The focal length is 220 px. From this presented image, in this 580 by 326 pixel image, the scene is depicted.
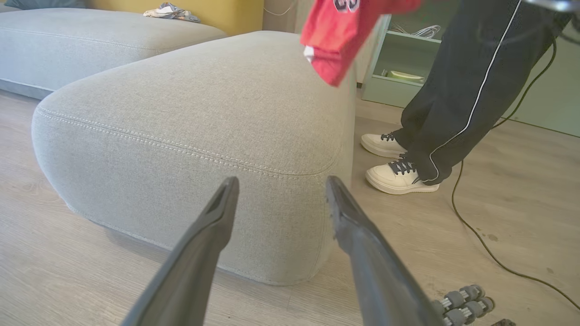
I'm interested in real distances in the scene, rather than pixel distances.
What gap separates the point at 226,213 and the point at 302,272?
331 millimetres

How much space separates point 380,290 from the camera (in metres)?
0.059

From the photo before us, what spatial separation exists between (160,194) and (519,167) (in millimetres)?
1514

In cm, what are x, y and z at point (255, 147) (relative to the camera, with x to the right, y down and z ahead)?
(-4.3, -1.2, 29.5)

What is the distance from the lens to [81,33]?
0.738 m

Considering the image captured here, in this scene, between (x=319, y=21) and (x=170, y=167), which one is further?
(x=170, y=167)

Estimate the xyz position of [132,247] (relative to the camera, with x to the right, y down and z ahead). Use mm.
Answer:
(-369, 215, 521)

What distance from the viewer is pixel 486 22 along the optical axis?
48.5 centimetres

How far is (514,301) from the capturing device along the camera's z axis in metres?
0.516

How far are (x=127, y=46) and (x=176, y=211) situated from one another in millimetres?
684

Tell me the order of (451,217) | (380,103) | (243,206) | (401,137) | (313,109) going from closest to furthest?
(243,206) → (313,109) → (451,217) → (401,137) → (380,103)

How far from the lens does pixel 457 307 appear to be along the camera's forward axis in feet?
0.996

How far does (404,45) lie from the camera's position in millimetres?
1375

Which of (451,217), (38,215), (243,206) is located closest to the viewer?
(243,206)

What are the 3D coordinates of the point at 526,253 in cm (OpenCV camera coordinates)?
(73.2, 29.5, 63.9)

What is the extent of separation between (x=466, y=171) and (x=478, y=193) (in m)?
0.140

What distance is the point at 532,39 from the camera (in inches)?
17.26

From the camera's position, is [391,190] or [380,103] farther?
[380,103]

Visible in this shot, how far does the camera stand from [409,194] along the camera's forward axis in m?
0.796

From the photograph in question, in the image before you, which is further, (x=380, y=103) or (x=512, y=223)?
(x=380, y=103)

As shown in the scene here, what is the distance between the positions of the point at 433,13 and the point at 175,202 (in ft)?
5.273

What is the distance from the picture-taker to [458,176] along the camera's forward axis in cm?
92.3

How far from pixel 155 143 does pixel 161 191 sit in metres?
0.069
